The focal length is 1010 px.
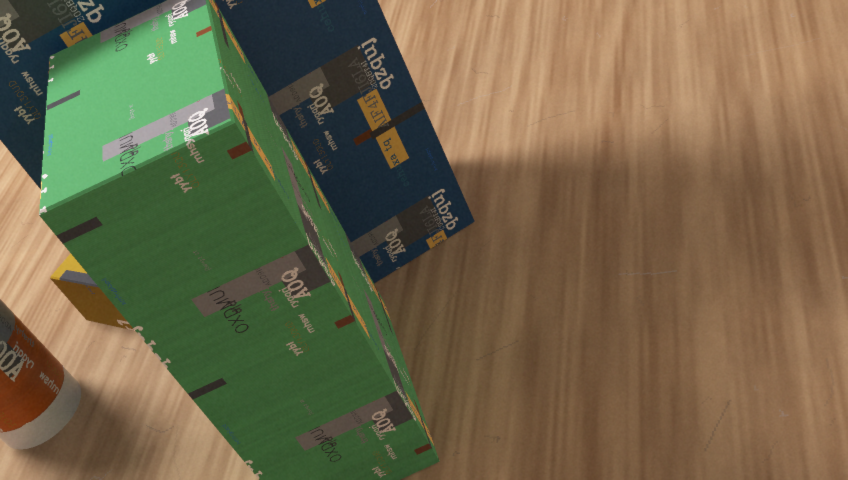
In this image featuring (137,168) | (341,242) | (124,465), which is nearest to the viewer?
(137,168)

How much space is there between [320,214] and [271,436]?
3.34 inches

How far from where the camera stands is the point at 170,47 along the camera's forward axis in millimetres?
334

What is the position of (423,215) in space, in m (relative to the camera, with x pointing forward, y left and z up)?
(0.479, 0.000, 0.012)

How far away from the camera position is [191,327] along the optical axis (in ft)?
1.075

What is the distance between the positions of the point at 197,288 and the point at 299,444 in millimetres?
86

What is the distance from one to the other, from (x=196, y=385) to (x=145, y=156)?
91 mm

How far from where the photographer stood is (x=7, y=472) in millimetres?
485

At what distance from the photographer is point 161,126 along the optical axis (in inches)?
11.76

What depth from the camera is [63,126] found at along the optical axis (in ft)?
1.052

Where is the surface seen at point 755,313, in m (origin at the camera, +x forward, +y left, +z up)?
(0.399, -0.131, -0.029)

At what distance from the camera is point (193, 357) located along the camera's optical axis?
13.21 inches

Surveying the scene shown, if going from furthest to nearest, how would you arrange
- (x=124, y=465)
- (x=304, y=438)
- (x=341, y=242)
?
(x=124, y=465)
(x=341, y=242)
(x=304, y=438)

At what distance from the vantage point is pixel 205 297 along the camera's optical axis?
0.322 meters

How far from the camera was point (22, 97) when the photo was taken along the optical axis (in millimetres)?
372

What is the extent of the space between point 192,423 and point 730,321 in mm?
242

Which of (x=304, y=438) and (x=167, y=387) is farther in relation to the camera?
(x=167, y=387)

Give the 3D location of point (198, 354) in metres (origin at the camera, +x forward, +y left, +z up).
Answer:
(0.335, 0.075, -0.038)

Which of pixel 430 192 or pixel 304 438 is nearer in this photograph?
pixel 304 438

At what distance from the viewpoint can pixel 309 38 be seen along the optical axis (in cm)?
40.7

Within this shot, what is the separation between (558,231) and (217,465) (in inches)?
7.32

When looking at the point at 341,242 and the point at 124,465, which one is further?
the point at 124,465

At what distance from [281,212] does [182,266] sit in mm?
35
